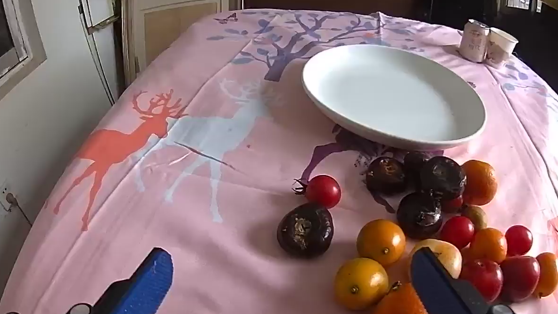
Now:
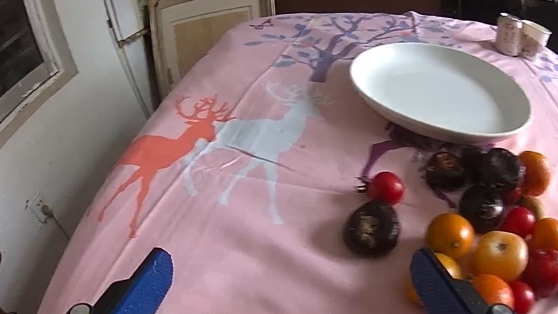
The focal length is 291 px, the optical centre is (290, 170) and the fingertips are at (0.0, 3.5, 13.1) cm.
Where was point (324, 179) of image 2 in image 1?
[266, 179]
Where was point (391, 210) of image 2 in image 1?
[326, 213]
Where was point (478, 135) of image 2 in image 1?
[423, 142]
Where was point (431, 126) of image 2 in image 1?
[375, 131]
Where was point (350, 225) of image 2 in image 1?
[283, 226]
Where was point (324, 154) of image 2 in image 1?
[269, 154]
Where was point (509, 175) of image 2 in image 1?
[449, 184]
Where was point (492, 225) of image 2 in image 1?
[431, 232]
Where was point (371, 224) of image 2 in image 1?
[304, 227]
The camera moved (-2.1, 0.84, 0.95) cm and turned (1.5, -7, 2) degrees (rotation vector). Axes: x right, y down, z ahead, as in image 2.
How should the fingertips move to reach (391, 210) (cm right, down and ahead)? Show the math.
In image 1: (326, 213)
Lens distortion: too large to triangulate
Depth ≈ 21.1 cm
Right of the camera ≈ 7.7 cm
Down from the camera ≈ 3.0 cm
From the fingertips = (right, down, depth) - fingertips = (7.7, 3.0, 21.1) - (0.0, 3.5, 13.1) = (7.7, -0.5, 8.0) cm
Is that point where the fingertips would close? no
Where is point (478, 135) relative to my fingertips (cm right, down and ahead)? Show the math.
In image 1: (423, 142)
Lens distortion: too large to triangulate
Depth ≈ 24.0 cm
Right of the camera ≈ 18.3 cm
Down from the camera ≈ -3.4 cm
From the fingertips = (right, down, depth) - fingertips = (18.3, -3.4, 24.0) - (0.0, 3.5, 13.1) = (18.3, -6.9, 10.9) cm
Is that point where the fingertips would close? no
